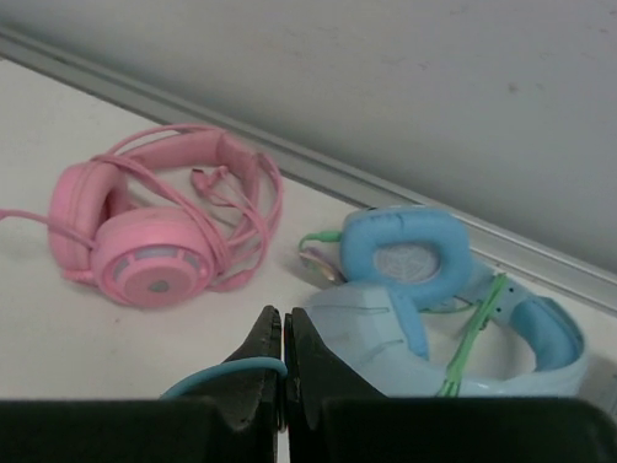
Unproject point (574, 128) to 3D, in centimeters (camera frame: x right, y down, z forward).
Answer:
(22.3, -8.6, 41.3)

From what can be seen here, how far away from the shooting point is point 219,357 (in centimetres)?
42.1

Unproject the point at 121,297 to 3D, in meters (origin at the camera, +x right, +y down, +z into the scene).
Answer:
(-0.160, 0.057, 0.405)

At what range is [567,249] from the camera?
0.52m

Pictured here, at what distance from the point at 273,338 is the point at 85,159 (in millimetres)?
480

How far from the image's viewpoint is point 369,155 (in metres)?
0.55

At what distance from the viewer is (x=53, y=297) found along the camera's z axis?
1.439ft

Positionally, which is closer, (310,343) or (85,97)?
(310,343)

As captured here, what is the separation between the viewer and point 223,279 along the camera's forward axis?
442 mm

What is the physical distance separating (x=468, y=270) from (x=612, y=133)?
0.16 m

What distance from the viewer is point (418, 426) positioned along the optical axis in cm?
3.3

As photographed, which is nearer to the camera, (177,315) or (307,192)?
(177,315)

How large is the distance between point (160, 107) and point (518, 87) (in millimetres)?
392

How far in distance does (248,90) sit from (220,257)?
0.24 meters

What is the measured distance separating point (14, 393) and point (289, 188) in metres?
0.32

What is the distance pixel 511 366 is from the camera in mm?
431

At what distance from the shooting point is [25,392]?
1.301 ft

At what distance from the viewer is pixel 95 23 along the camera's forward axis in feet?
1.90

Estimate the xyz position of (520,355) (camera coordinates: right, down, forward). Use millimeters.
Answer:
(190, 112, 437)

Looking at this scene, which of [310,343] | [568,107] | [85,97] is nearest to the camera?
[310,343]

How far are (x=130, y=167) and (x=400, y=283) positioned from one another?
255mm

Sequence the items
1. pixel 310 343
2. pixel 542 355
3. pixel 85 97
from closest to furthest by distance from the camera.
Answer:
pixel 310 343 < pixel 542 355 < pixel 85 97
